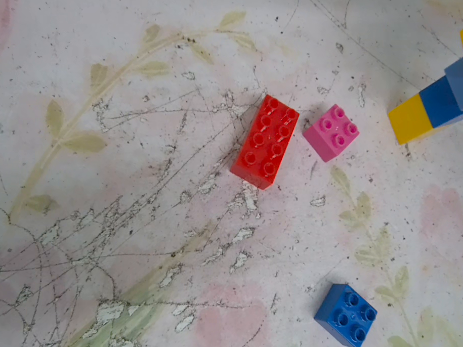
<question>Which way should the wrist camera pan, left or right, to push the pink square brick at (332, 133) out of the image soonest?</question>
<answer>left</answer>
<question>If the dark blue square brick at (345, 314) were slid straight up to the top edge of the photo, would it still be in the right half?</question>
<answer>yes</answer>
<question>The pink square brick at (332, 133) would vanish from the frame earliest under a pan in which direction, left or right?</question>
<answer>left</answer>
